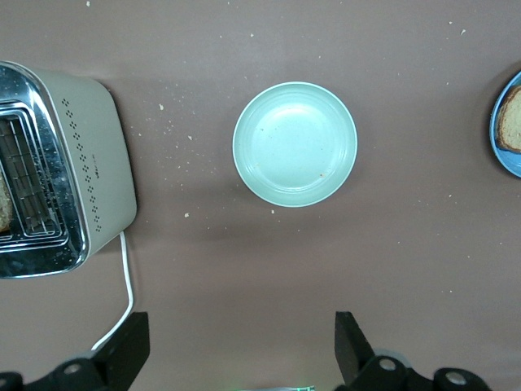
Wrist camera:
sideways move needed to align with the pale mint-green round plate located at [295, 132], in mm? right by 63 mm
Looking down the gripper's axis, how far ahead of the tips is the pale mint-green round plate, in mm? about 365 mm
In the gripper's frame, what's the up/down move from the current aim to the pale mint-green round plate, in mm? up by 139 mm
